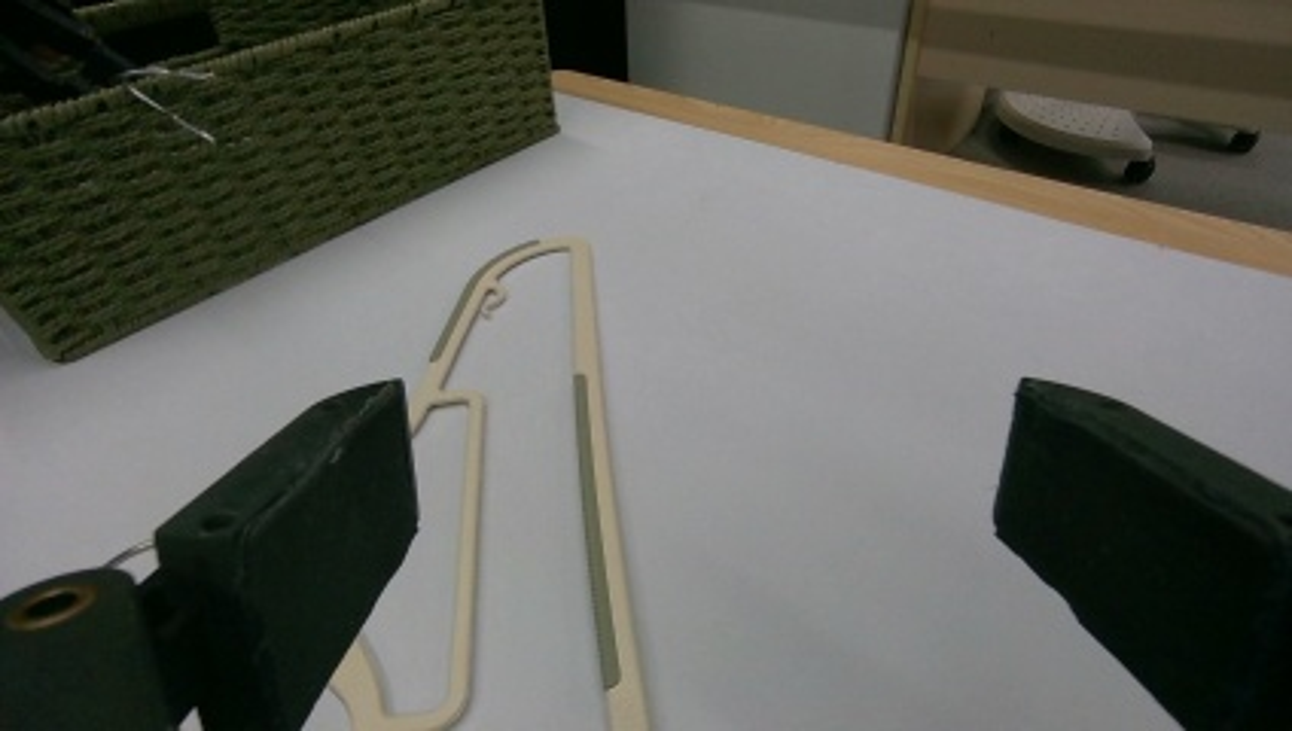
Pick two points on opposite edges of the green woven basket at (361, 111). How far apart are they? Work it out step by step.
Physical size ≈ 11.7 cm
Edge pixels: (233, 51), (305, 249)
Size in pixels = √((305 - 233)² + (249 - 51)²) = 211 px
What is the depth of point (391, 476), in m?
0.09
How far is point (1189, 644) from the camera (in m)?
0.07
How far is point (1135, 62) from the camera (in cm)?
115.3
